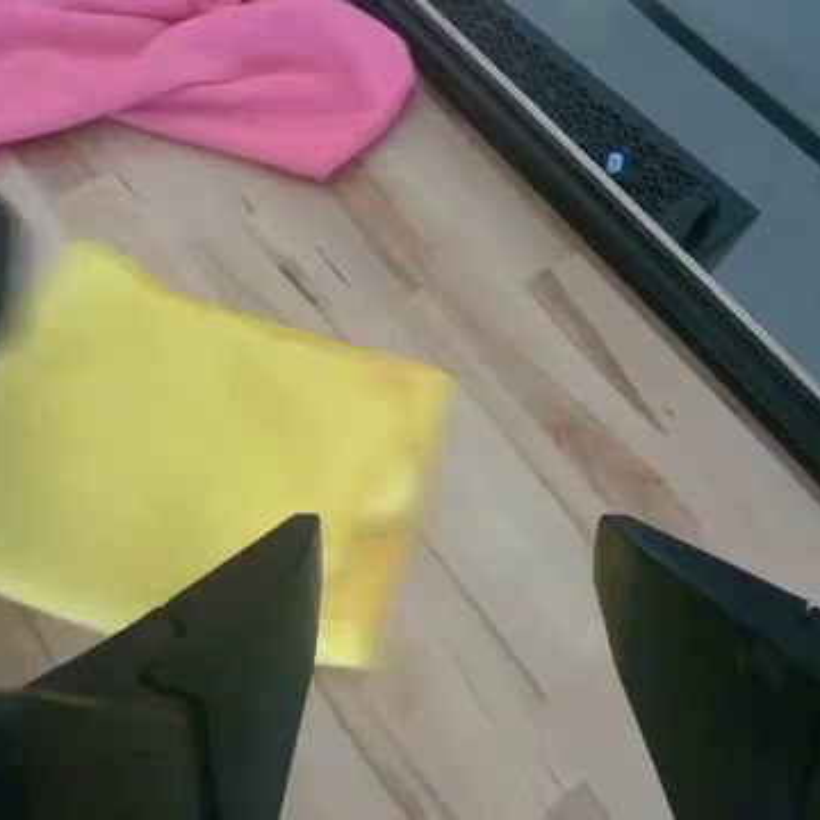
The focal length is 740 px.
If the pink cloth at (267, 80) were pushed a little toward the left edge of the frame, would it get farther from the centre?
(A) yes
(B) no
(A)
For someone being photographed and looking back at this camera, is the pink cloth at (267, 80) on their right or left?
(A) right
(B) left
(A)
